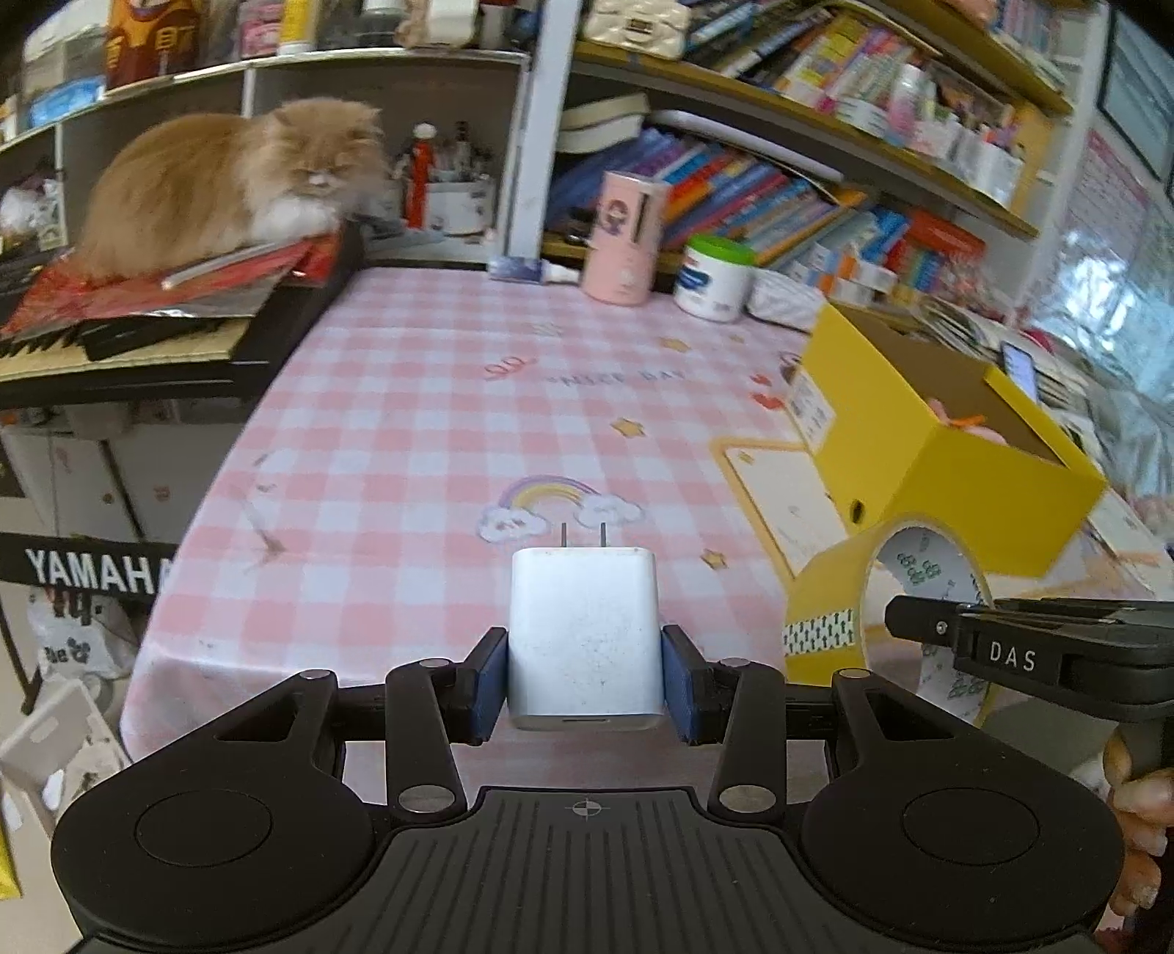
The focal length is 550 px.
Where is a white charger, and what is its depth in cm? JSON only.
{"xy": [585, 617], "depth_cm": 14.0}
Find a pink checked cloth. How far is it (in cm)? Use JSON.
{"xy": [446, 419], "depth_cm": 40.5}
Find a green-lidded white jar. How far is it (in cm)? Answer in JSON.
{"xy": [715, 276], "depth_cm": 64.3}
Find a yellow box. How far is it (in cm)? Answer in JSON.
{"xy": [886, 459], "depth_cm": 34.7}
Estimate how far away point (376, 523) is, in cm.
31.1
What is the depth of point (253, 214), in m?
0.465
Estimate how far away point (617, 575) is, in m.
0.146
